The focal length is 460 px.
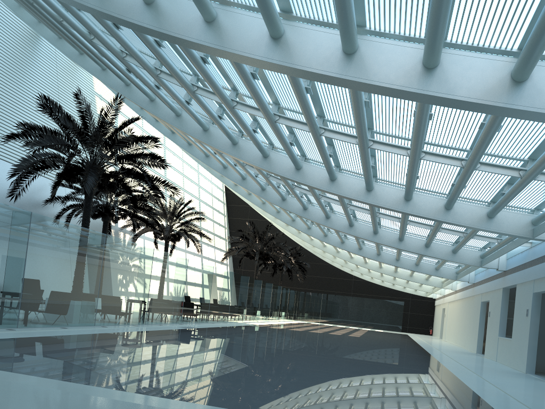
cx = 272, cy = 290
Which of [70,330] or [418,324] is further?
[418,324]

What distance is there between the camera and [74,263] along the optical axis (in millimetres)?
12073

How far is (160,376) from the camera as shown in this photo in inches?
260

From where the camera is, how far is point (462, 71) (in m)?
5.22

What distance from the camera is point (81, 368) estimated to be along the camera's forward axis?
257 inches

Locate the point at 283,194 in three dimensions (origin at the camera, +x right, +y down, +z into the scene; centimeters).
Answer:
(44, -370, 1786)

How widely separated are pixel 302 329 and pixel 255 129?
16.1 metres

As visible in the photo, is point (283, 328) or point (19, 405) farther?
point (283, 328)

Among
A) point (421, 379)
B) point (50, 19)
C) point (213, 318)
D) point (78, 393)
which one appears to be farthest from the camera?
point (213, 318)

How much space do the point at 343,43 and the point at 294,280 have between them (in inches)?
1501

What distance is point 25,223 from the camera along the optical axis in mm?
10354

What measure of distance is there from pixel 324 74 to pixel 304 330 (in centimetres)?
1987

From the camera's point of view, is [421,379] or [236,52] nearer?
[236,52]

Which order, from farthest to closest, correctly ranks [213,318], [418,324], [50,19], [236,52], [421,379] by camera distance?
[418,324]
[213,318]
[50,19]
[421,379]
[236,52]

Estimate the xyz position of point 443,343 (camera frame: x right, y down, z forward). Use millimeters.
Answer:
(9724, 3012, 26453)

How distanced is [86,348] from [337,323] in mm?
33536

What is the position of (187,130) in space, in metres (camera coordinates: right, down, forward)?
(-2.34, -4.43, 12.80)

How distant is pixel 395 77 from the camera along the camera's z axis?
212 inches

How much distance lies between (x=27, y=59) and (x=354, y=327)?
30095 millimetres

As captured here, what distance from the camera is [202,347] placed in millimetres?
11044

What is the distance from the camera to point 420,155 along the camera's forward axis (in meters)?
8.20

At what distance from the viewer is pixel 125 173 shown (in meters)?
13.9

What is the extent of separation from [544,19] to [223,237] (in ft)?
131
